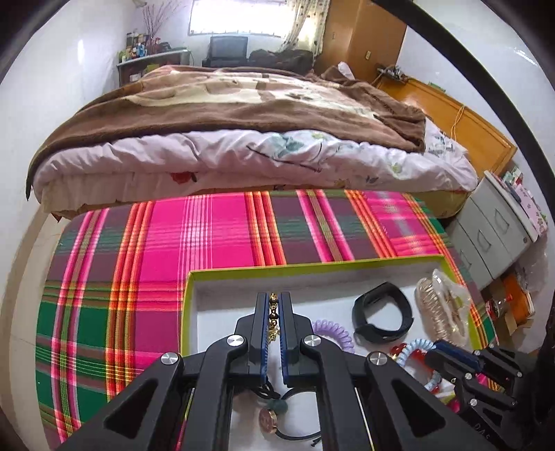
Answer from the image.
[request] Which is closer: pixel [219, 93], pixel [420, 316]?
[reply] Pixel [420, 316], it seems.
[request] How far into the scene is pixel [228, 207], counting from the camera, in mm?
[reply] Looks like 237 mm.
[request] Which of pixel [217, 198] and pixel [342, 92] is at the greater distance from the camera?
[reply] Pixel [342, 92], by depth.
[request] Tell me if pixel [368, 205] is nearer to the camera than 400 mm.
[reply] Yes.
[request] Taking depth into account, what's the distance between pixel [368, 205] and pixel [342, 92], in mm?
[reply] Roughly 1450 mm in a straight line.
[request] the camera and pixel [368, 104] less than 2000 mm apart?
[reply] Yes.
